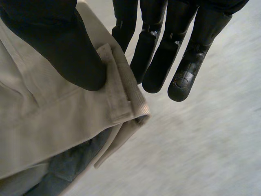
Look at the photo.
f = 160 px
**Question:** Pixel (215,145) is how far from the camera? I need it in centimetres.
**Answer:** 55.3 centimeters

**Question:** From pixel (184,184), how far is pixel (227,69)? I need it in centimetres.
**Answer:** 45.4 centimeters

**Question:** Is the distance from the camera to pixel (227,69) greater than the distance to pixel (158,181)? (yes/no)
**Answer:** yes

**Question:** How far apart are pixel (173,176) and pixel (190,183) in real space, point to point? I need it in centimetres.
**Answer:** 5.7 centimeters

**Question:** Along the viewing direction, how far away is pixel (190,183)? I need it in centimetres.
**Answer:** 51.6 centimeters

**Question:** What's the spatial distance between pixel (215,145) and pixel (158,181)? I need it in centimetres.
**Answer:** 23.1 centimeters

